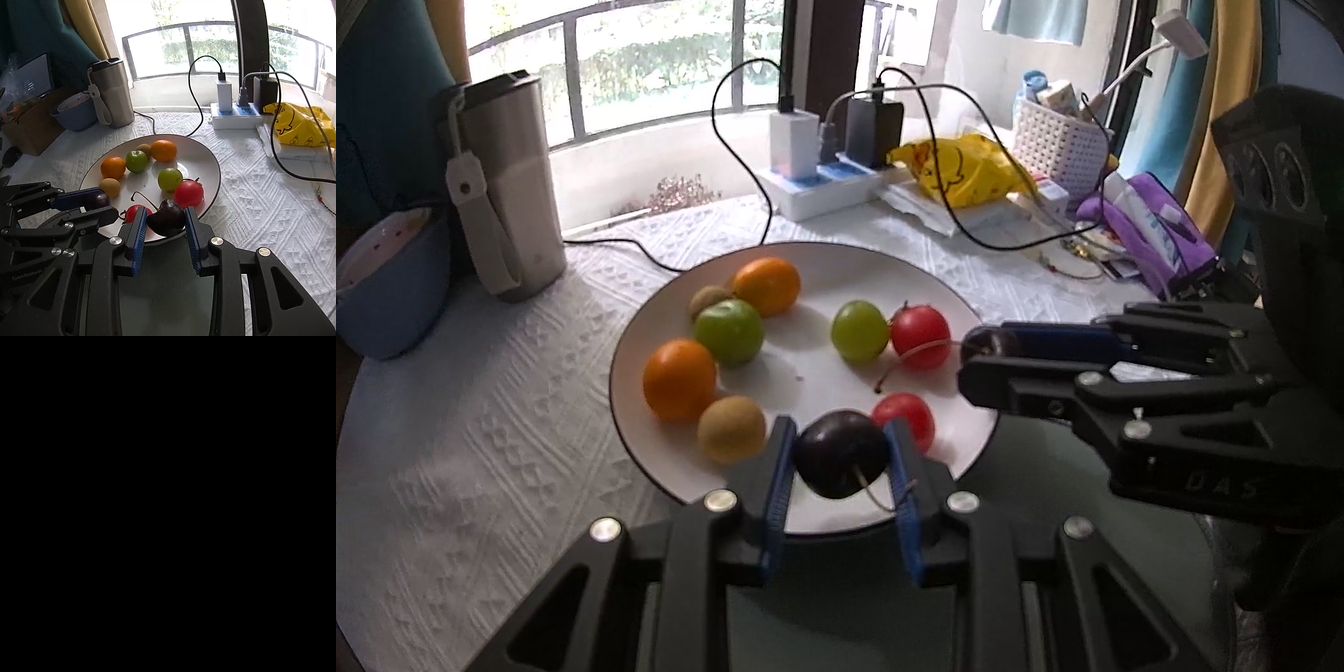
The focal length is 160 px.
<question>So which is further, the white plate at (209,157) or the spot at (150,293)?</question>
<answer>white plate at (209,157)</answer>
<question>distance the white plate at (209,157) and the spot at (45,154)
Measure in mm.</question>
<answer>418</answer>
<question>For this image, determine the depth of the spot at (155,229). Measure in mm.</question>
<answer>112</answer>
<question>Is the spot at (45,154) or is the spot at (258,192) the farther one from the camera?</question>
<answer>spot at (45,154)</answer>
